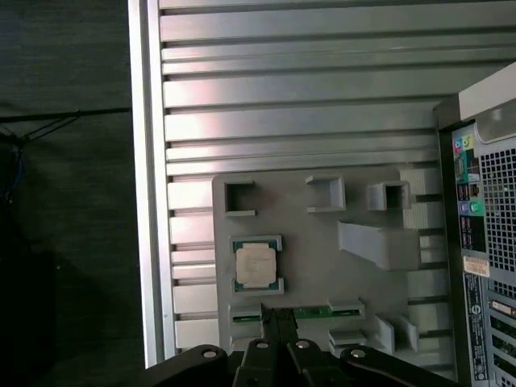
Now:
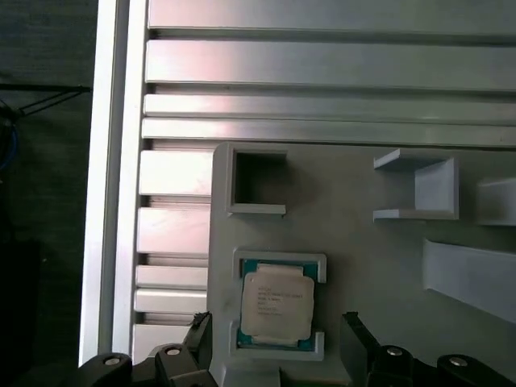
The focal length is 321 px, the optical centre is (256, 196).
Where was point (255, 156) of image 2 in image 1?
[236, 184]
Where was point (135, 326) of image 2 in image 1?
[173, 288]
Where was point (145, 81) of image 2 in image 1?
[166, 140]
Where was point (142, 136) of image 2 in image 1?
[167, 174]
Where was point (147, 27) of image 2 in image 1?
[164, 107]
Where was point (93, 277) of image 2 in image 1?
[146, 261]
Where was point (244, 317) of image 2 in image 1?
[238, 274]
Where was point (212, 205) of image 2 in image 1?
[214, 213]
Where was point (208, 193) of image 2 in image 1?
[210, 205]
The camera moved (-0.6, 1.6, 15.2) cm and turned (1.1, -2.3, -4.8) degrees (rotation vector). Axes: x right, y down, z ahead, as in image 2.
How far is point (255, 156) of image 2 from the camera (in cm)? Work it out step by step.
In image 1: (236, 184)
Lens distortion: small
Without the rotation = (236, 184) rotated by (-1.1, 2.3, 4.8) degrees = (250, 189)
Parallax in y = 189 - 156 = 33 px
Pixels from centre = 189 - 196 = -7 px
Depth = (focal length * move down - pixels from centre * move ahead) / parallax = (321 * 1.6 - (-7) * 15.2) / 33 = (513.6 - (-106.4)) / 33 = 620 / 33 = 18.8 cm
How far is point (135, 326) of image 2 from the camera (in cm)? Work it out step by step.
In image 1: (173, 288)
Lens distortion: small
Without the rotation = (173, 288) rotated by (-1.1, 2.3, 4.8) degrees = (179, 287)
Parallax in x = 179 - 135 = 44 px
Pixels from centre = 179 - 256 = -77 px
Depth = (focal length * move right - pixels from centre * move ahead) / parallax = (321 * (-0.6) - (-77) * 15.2) / 44 = (-192.6 - (-1170.4)) / 44 = 977.8 / 44 = 22.2 cm
